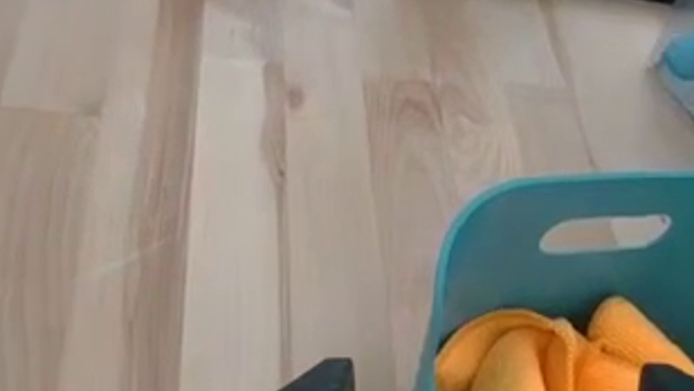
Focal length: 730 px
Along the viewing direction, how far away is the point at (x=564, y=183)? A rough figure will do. around 253 mm
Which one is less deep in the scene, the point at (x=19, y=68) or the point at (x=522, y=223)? the point at (x=522, y=223)
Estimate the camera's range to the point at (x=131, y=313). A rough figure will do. around 324 mm
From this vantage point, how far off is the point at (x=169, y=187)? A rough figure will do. around 370 mm
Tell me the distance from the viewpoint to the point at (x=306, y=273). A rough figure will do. around 351 mm
